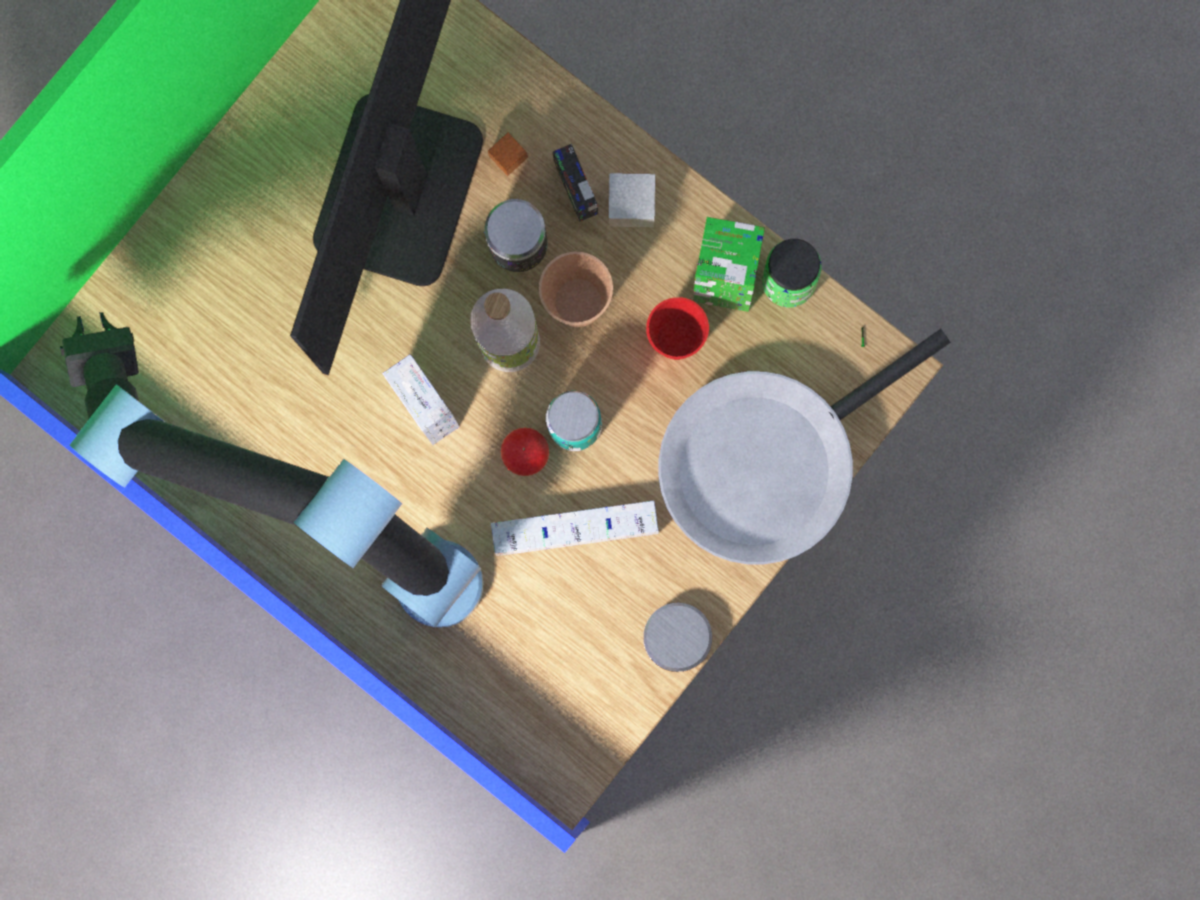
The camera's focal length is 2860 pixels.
(1) Between the spot at pixel x=780, y=580 and the box at x=728, y=264, which is nearer the lens?
Solution: the box at x=728, y=264
(2) Checking: how far is the cup at x=677, y=328 from my camera right now (metres)?
Solution: 3.59 metres
(3) depth from camera for the pan at x=765, y=460
Use metres.
Solution: 3.57 metres
(4) What's the camera's distance to the can at x=677, y=637 (metres)?
Solution: 3.52 metres
(5) The spot at pixel x=327, y=250 — depth (metres)?
Solution: 3.20 metres
(6) Estimate the distance between the camera and the spot at pixel x=409, y=151. Use metres.
Solution: 3.40 metres
(7) How far from the camera would you say the spot at pixel x=579, y=393 is (metres)?
Solution: 3.48 metres
(8) Give the 3D distance separating the pan at x=765, y=460 and the cup at x=677, y=328. Use metres.
Solution: 0.20 metres
